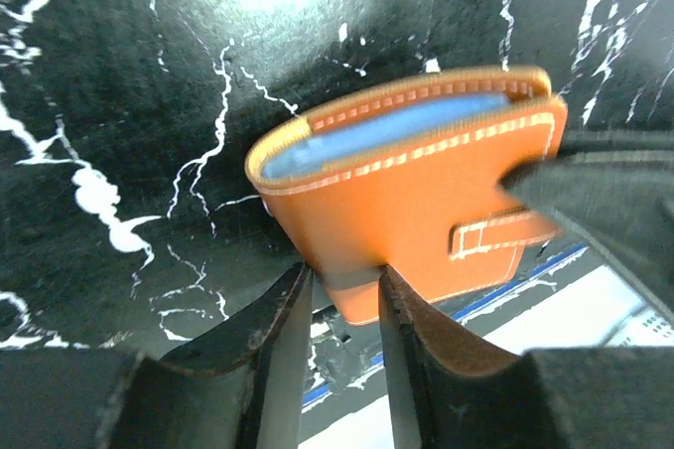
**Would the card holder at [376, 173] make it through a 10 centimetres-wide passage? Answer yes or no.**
Yes

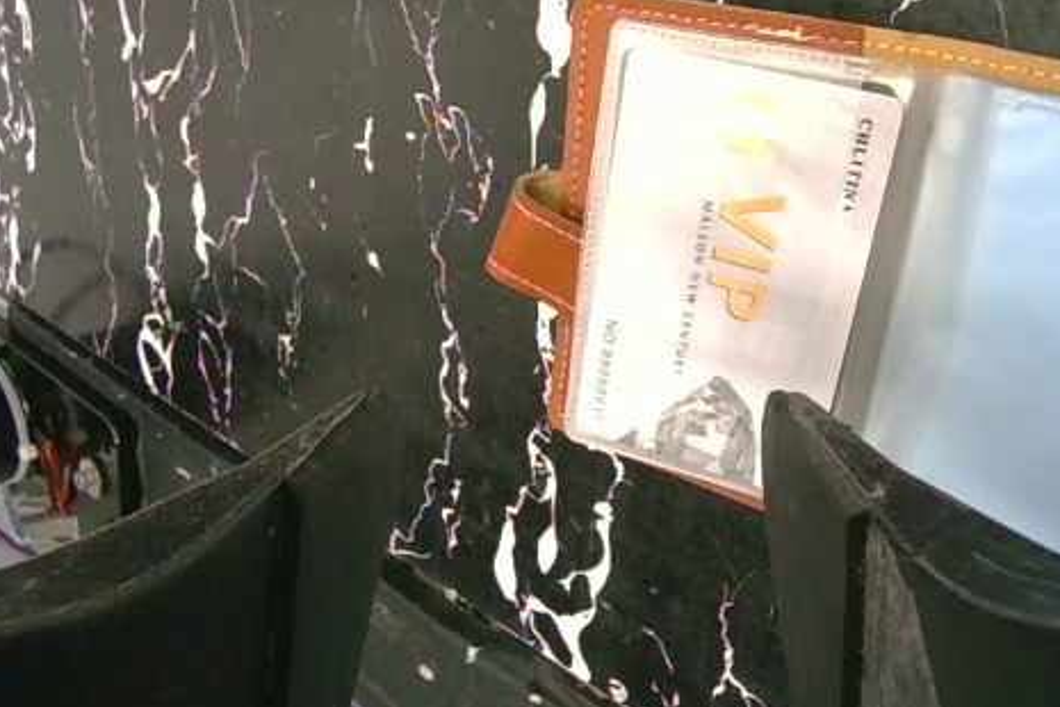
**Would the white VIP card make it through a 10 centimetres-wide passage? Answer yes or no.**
Yes

